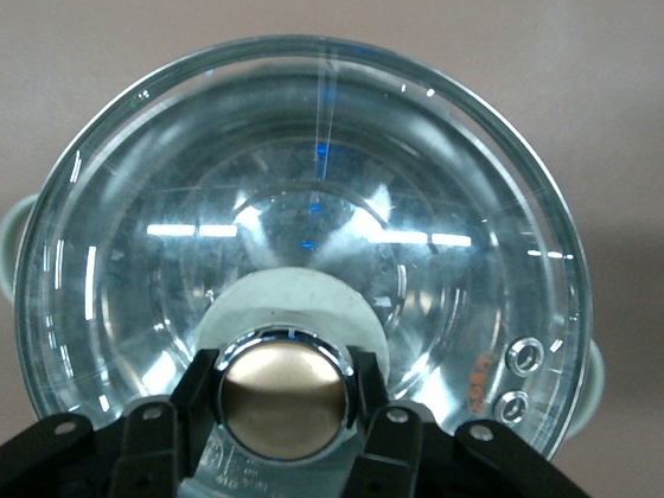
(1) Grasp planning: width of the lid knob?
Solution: About 3.9 cm.
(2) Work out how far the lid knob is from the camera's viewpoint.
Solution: 14.1 cm from the camera.
